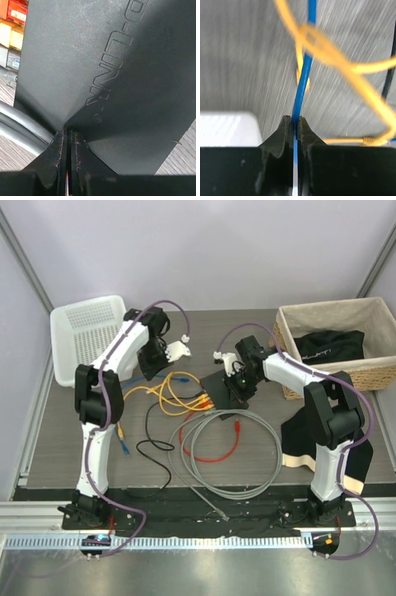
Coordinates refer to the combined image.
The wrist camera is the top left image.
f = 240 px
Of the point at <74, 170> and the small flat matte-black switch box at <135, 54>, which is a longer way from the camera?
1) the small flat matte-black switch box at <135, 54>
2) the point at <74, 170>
1
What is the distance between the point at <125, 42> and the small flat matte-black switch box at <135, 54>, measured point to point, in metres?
0.007 metres
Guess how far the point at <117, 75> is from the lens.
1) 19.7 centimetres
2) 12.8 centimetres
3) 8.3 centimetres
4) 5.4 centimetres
2
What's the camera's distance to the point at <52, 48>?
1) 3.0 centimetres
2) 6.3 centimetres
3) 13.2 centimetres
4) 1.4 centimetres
3
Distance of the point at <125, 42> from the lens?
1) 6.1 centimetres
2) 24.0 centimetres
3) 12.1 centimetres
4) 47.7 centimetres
3
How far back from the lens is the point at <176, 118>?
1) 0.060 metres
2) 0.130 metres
2
